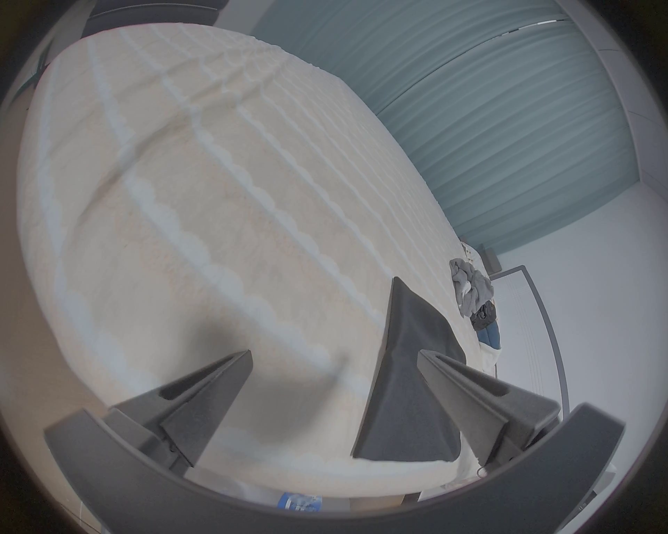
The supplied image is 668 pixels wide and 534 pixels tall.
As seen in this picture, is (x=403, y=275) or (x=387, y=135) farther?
(x=387, y=135)

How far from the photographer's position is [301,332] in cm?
12.9

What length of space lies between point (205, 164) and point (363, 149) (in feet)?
1.250

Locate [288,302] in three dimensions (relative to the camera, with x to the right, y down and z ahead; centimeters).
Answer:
(-3.2, 2.7, 13.2)

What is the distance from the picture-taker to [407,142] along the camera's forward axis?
121.0 cm

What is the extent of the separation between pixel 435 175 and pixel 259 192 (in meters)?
1.628

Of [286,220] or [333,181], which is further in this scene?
[333,181]

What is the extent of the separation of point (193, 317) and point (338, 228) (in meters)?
0.167

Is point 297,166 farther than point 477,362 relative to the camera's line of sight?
No

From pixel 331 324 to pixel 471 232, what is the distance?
1.901m

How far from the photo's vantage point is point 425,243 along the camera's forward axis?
1.448 ft

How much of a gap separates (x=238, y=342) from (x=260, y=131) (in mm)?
223

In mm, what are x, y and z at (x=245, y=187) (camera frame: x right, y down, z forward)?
(-75, -69, 140)

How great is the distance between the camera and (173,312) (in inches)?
3.04

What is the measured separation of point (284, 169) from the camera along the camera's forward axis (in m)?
0.182

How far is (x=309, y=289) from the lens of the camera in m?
0.150

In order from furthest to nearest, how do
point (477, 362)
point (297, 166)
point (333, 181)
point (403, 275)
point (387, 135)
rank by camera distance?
1. point (387, 135)
2. point (477, 362)
3. point (403, 275)
4. point (333, 181)
5. point (297, 166)

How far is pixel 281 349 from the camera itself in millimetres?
114

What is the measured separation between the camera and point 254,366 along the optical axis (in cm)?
9.6

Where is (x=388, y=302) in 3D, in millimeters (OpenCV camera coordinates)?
(71, 45, 222)

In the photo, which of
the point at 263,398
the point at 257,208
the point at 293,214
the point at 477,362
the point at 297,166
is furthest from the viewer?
the point at 477,362

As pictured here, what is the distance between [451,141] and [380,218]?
4.789 feet

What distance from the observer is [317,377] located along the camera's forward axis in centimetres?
12.2
